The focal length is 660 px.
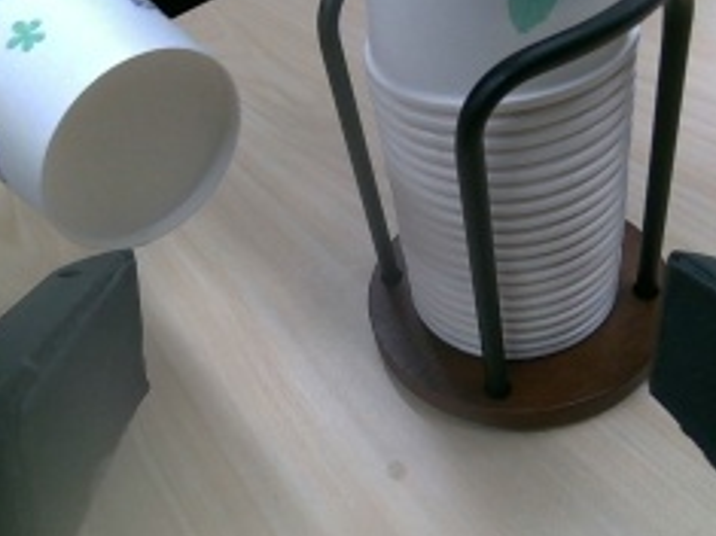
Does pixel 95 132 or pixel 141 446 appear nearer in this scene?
pixel 95 132

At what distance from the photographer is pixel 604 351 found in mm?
218

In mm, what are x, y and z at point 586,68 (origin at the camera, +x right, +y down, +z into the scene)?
(53, -47, 155)

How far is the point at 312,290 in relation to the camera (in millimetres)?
279

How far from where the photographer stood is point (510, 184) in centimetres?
17.2

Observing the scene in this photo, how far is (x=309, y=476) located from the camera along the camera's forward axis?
0.222 m

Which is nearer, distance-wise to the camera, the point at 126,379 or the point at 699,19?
the point at 126,379

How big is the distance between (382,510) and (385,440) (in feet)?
0.078

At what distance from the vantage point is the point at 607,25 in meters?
0.135

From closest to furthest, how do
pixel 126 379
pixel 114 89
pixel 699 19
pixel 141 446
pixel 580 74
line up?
1. pixel 126 379
2. pixel 114 89
3. pixel 580 74
4. pixel 141 446
5. pixel 699 19

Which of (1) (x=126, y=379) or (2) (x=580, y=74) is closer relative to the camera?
(1) (x=126, y=379)

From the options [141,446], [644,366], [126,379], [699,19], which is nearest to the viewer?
[126,379]

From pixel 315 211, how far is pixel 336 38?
0.131 m

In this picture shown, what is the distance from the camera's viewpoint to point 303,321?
269mm

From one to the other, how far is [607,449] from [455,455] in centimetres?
4.7

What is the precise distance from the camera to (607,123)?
0.169 meters

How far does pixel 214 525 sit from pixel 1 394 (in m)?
0.172

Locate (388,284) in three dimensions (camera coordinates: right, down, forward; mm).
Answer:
(11, 6, 256)

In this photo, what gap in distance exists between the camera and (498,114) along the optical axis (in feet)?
0.519

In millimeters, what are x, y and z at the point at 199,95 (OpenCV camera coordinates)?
(-37, -40, 152)

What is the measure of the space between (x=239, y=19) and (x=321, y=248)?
10.32 inches

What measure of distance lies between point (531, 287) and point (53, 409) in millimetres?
154

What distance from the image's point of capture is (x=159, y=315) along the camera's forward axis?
28.8cm
